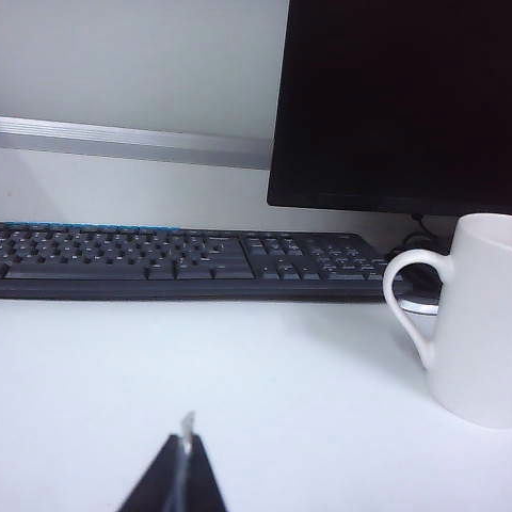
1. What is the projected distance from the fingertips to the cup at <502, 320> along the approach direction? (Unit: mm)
~169 mm
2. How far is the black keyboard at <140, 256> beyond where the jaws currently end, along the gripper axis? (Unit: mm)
~321 mm
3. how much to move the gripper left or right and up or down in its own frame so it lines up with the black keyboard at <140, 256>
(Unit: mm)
left by 79 mm, down by 134 mm
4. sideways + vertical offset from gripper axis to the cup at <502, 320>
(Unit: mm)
right by 165 mm, down by 92 mm
